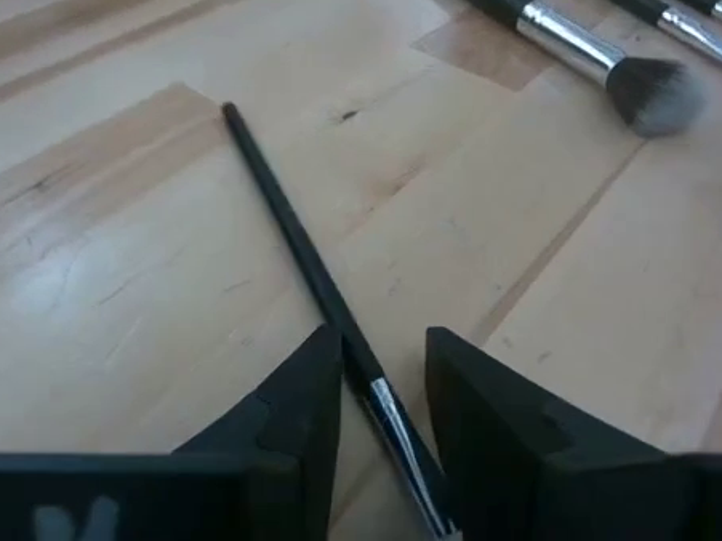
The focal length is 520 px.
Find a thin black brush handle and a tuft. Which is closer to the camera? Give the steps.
Thin black brush handle: at (700, 2), depth ~ 21.1 cm
Tuft: at (653, 90), depth ~ 16.1 cm
Depths: 16.1 < 21.1
Closer: tuft
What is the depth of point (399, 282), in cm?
11.9
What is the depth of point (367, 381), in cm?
10.0
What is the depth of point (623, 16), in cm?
20.7
